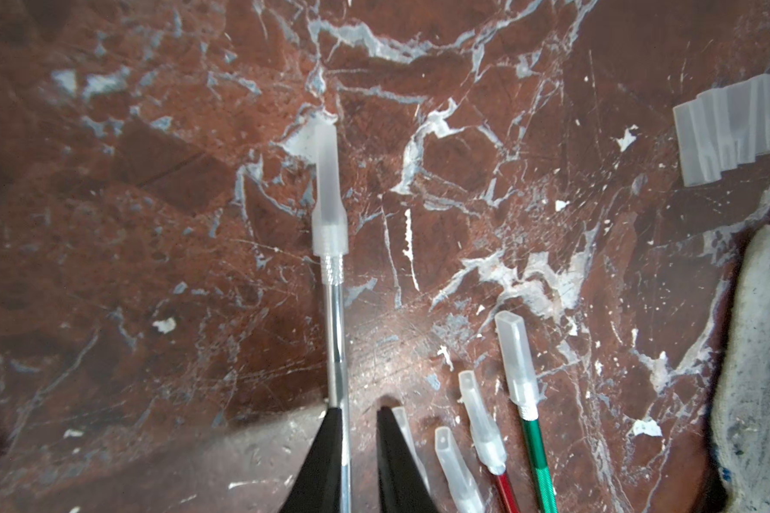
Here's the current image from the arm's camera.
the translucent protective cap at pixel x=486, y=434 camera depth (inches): 4.9
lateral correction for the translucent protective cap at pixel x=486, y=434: right
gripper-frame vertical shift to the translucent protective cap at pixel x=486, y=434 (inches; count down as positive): 1.2
